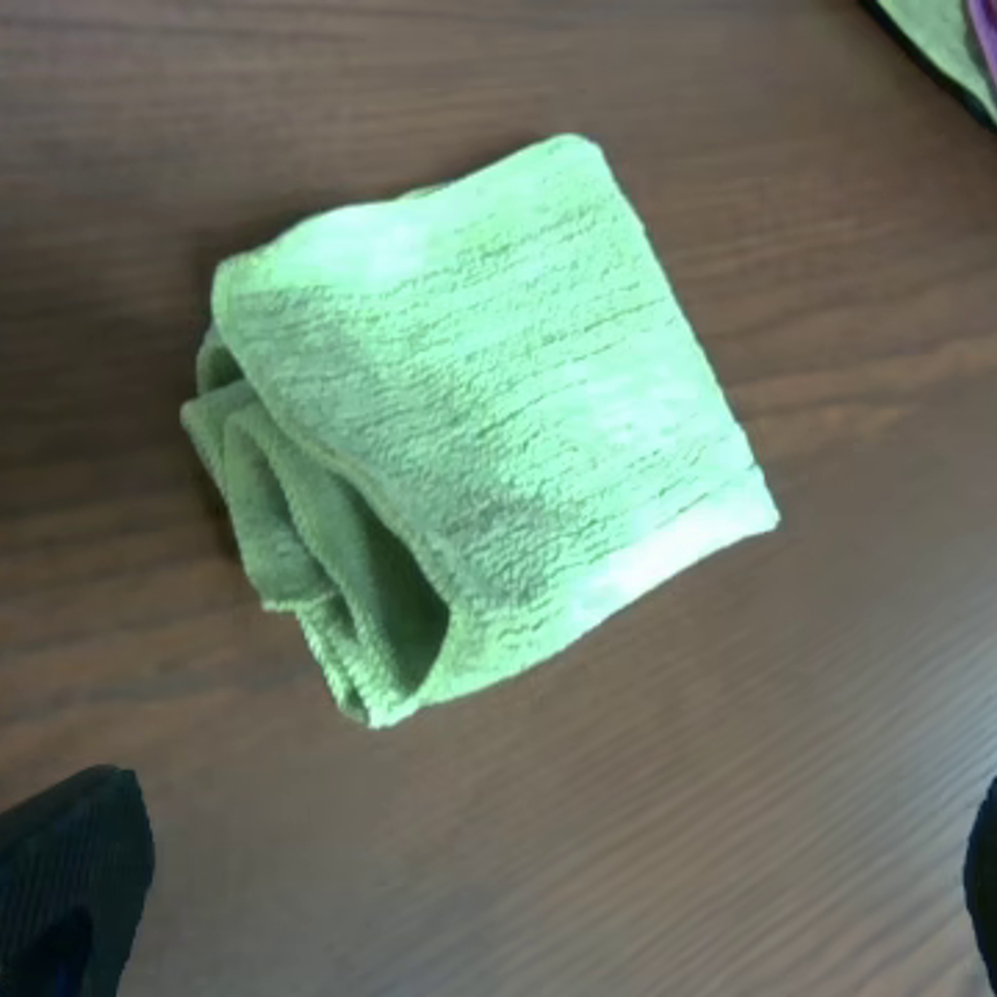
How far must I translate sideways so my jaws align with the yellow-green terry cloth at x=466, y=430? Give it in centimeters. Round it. I'd say 2 centimeters left.
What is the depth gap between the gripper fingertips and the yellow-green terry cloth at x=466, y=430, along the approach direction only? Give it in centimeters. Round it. About 15 centimeters.
